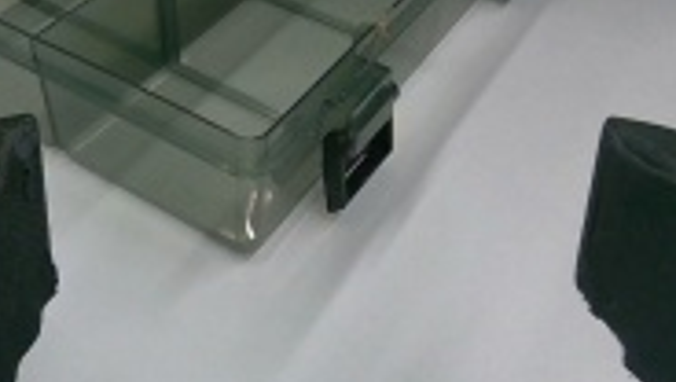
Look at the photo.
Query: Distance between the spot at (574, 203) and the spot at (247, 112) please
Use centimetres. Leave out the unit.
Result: 9.3
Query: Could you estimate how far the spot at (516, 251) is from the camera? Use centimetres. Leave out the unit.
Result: 20.6
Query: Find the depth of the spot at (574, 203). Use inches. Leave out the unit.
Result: 8.7
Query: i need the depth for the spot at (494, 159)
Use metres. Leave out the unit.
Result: 0.229
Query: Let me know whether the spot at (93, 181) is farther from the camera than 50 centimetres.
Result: no
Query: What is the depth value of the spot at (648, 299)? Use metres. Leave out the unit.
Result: 0.096
